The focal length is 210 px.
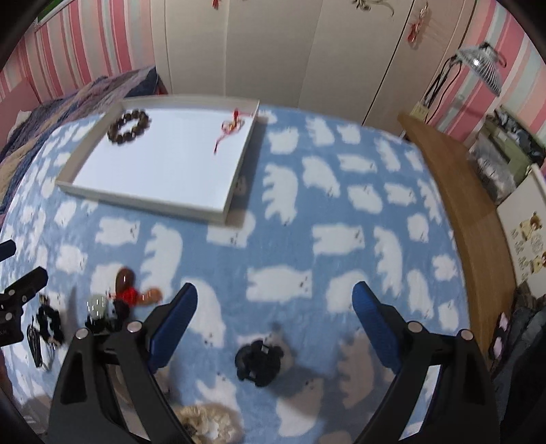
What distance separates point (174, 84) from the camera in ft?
2.889

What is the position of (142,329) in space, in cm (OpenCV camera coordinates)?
(-5.3, 4.3, 6.5)

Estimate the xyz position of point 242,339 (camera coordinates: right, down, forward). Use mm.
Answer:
(-33, 122, 197)

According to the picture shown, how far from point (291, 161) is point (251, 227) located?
5.16 inches

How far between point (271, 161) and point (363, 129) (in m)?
0.244

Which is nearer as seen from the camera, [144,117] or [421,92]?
[144,117]

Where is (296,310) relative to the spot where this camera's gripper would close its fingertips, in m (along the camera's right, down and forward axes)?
(0.024, 0.060, 0.091)

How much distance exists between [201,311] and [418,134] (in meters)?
0.668

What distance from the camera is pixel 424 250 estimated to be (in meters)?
0.278

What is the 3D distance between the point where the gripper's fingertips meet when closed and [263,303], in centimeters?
10.4

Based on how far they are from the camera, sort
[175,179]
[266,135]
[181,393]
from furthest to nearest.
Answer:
[266,135] → [175,179] → [181,393]

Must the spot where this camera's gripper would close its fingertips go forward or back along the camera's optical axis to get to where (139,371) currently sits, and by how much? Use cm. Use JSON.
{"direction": "back", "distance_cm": 8.4}

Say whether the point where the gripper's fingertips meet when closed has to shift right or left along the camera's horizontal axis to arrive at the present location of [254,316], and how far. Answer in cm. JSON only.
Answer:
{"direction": "left", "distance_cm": 2.2}

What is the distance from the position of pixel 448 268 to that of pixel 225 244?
371 mm

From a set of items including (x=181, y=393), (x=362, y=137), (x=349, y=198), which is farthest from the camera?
(x=362, y=137)

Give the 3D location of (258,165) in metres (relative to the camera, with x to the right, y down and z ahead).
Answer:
(-0.022, -0.089, 0.309)

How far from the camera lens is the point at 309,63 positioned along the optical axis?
0.809 metres

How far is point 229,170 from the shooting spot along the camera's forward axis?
29.6cm

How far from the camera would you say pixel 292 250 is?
0.831 ft

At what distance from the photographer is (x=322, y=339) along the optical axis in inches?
8.12

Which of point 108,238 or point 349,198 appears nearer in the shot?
point 108,238

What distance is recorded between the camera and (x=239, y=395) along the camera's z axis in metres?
0.165

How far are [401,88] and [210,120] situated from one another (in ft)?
3.651

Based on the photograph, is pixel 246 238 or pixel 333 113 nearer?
pixel 246 238

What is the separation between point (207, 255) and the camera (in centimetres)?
23.6

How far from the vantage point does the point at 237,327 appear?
0.203 meters

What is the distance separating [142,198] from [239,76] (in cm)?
98.9
